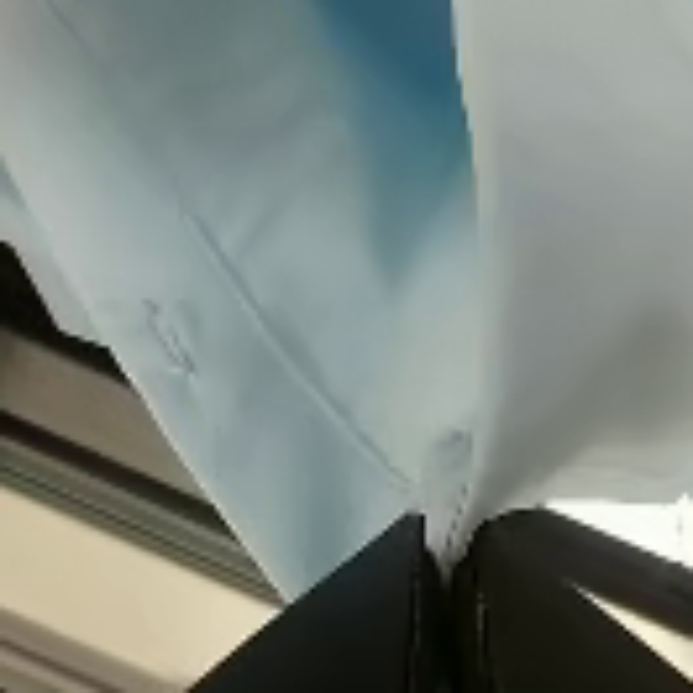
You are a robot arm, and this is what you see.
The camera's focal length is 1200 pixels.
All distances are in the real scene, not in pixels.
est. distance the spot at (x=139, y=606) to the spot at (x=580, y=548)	13.6 centimetres.
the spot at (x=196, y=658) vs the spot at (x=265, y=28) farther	The spot at (x=196, y=658).
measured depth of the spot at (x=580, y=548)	36.1 centimetres.
